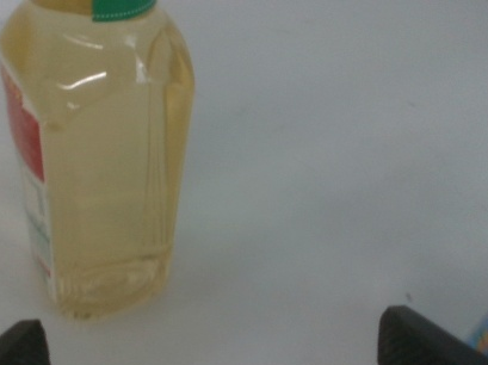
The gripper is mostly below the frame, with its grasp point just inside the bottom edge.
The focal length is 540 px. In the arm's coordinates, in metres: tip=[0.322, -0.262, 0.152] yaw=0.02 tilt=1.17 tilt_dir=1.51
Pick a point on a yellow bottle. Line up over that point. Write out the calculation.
Yellow bottle: pixel (99, 155)
Where the gripper would land: below the picture
Gap right in the picture ≈ -0.035 m
Gap up in the picture ≈ 0.089 m
Picture right, in the arm's axes = (cos(yaw), sin(yaw)) = (cos(0.02), sin(0.02)) = (1.000, 0.020)
Picture up, in the arm's axes = (-sin(yaw), cos(yaw)) = (-0.020, 1.000)
Move = gap right · picture right + gap up · picture up = -0.035 · (1.000, 0.020) + 0.089 · (-0.020, 1.000) = (-0.037, 0.088) m
Target = tip + move = (0.322, -0.262) + (-0.037, 0.088) = (0.285, -0.174) m
Distance to move = √((-0.037)² + 0.088²) = 0.095 m
Lined up before moving (within 0.02 m)? 0.095 ≥ 0.02, so no
